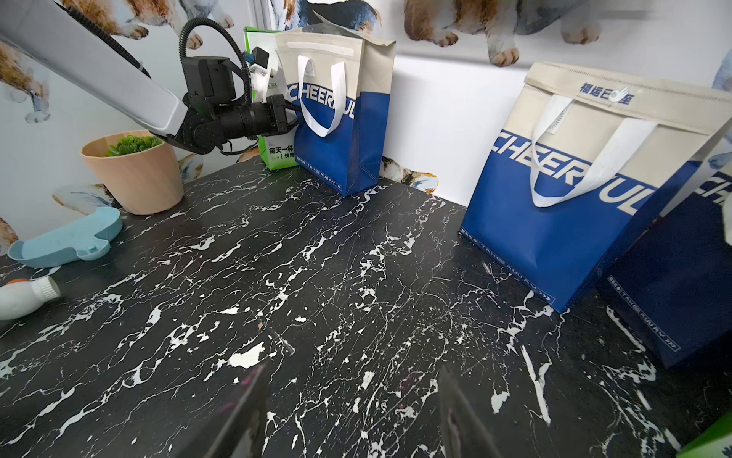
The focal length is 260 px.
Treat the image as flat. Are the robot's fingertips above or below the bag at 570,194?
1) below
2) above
1
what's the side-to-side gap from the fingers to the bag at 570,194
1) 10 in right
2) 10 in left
1
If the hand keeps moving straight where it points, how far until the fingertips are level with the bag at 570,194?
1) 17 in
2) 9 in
2
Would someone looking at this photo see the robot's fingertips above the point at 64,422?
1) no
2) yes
2
